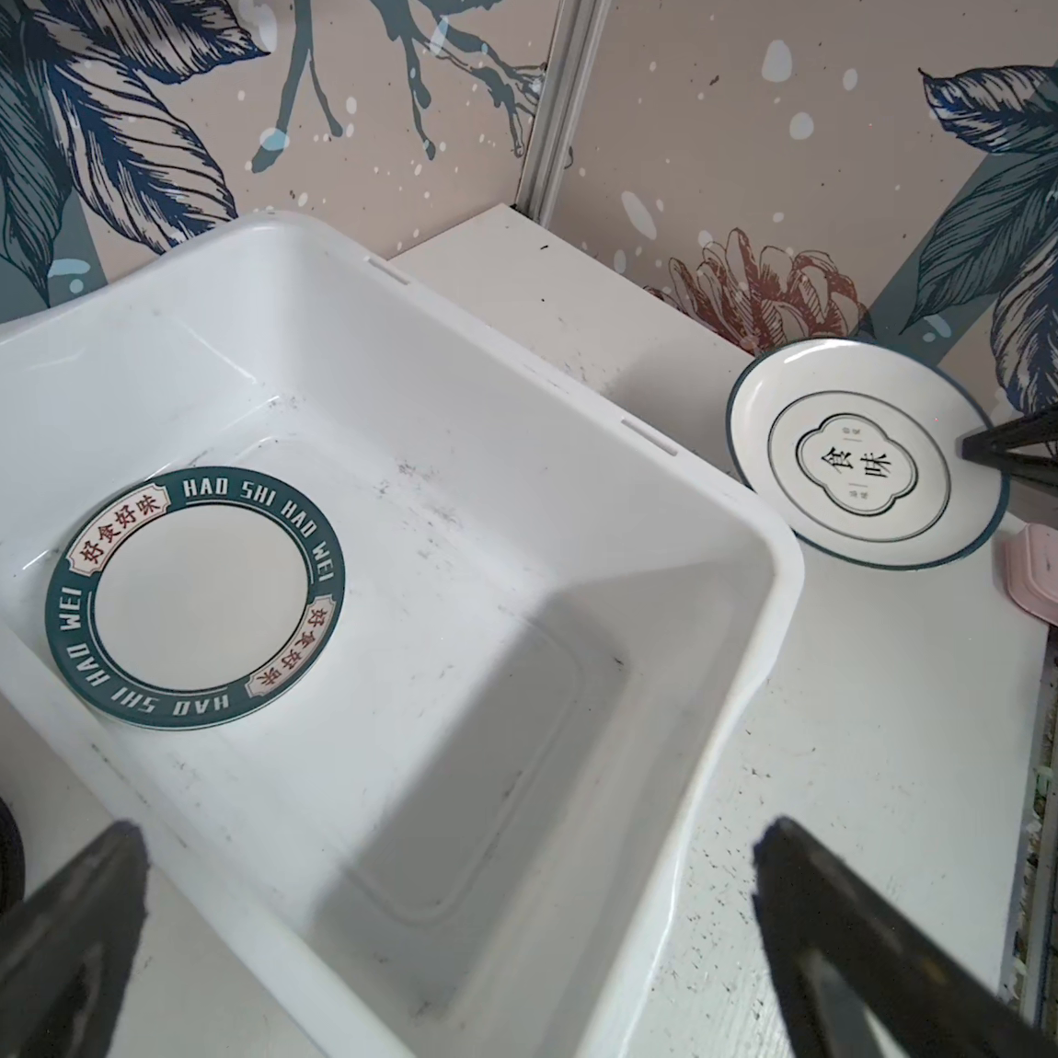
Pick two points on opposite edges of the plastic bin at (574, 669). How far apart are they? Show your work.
Real span ≈ 41.9 cm
Opposite edges: (106, 288), (672, 920)
Span in pixels = sqrt((672 - 106)^2 + (920 - 288)^2) = 848 px
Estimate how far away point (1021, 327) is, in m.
0.58
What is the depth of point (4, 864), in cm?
30.7
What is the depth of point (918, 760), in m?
0.44
